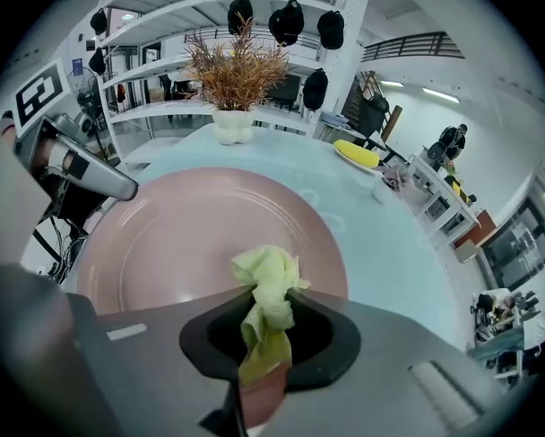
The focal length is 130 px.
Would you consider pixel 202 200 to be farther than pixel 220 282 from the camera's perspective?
Yes

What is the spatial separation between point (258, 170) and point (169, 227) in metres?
0.178

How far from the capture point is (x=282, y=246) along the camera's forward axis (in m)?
0.146

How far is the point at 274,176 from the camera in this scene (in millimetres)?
242

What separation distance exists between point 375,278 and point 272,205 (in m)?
0.165

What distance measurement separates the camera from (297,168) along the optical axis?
10.96 inches

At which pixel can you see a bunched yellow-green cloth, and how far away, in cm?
(269, 277), 9.9 cm

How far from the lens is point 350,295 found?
12.5 centimetres

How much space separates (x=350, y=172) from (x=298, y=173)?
0.558 feet

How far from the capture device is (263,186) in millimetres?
174

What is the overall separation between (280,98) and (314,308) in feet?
5.922

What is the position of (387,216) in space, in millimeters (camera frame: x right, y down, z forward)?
(242, -4, 234)

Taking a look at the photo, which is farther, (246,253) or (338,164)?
(338,164)

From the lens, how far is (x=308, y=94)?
65.0cm

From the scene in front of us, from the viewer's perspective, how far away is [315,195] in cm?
22.7

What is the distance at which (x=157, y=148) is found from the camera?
1.179 metres

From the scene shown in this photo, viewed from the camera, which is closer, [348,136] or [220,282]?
[220,282]

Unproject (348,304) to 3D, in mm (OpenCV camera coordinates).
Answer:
(44, 50, 65)
